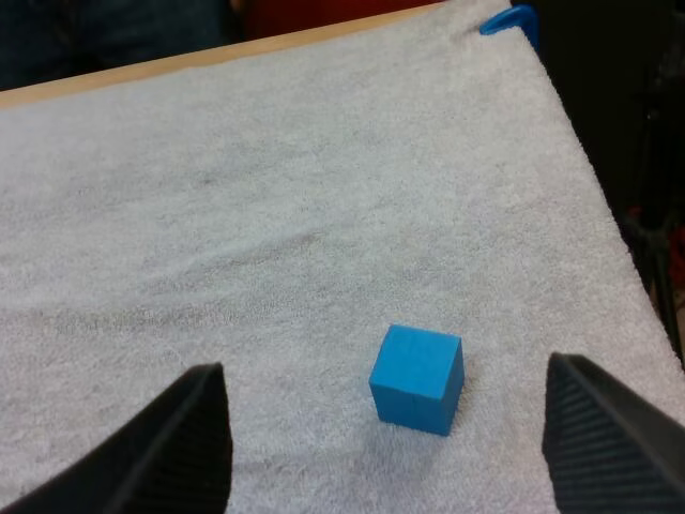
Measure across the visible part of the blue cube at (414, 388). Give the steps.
Real size ≈ 5.4 cm
Edges: (405, 425), (429, 330)
Apparent size = √((429 - 405)² + (425 - 330)²) = 98 px
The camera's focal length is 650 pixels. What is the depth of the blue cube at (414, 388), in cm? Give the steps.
Depth = focal length × real size / apparent size = 650 × 5.4 / 98 = 35.8 cm
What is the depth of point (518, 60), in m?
0.583
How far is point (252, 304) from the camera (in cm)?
44.5
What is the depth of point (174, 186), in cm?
55.0
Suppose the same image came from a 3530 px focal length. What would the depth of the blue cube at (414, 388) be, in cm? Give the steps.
Depth = focal length × real size / apparent size = 3530 × 5.4 / 98 = 194.5 cm
